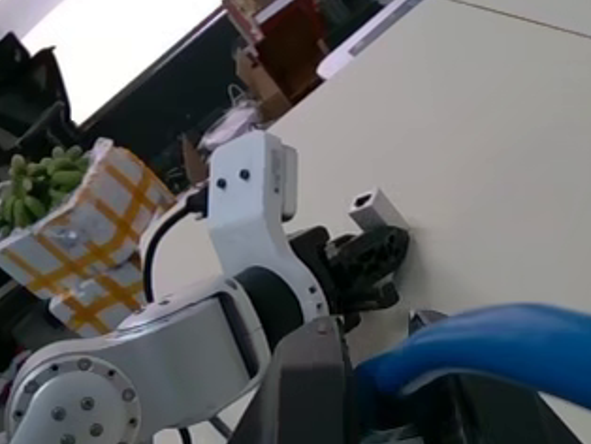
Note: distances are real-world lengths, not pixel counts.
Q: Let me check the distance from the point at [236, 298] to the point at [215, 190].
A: Just about 7.0 cm.
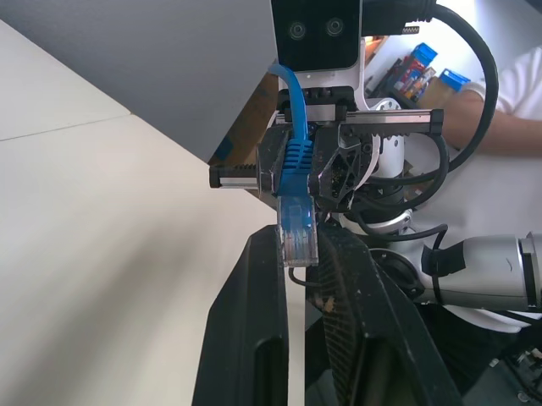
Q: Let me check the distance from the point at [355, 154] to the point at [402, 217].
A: Just about 19.0 cm.
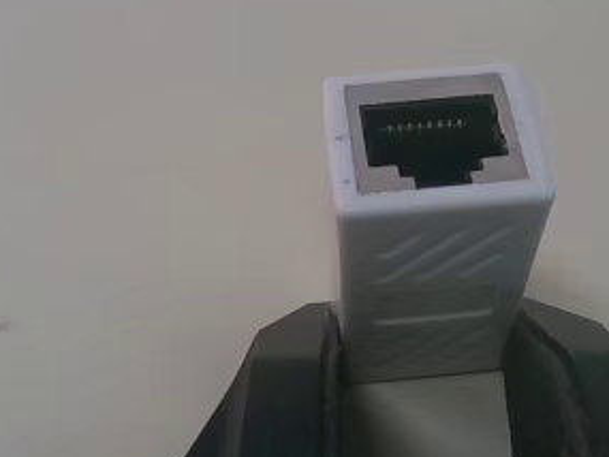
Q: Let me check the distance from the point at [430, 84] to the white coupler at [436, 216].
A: Just about 1.5 cm.
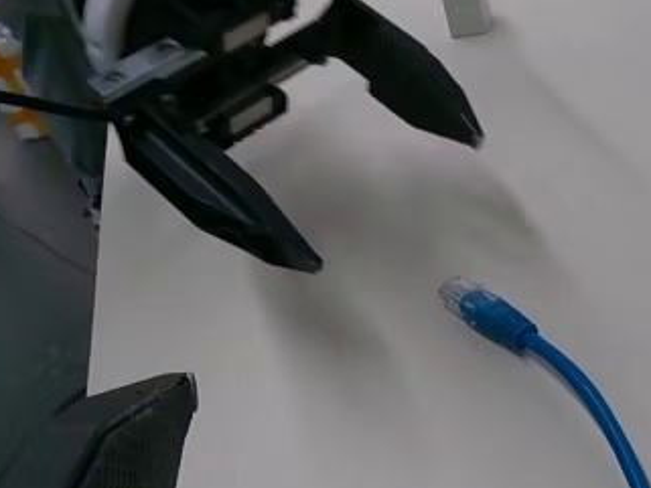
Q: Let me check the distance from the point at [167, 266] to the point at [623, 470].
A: Just about 20.9 cm.
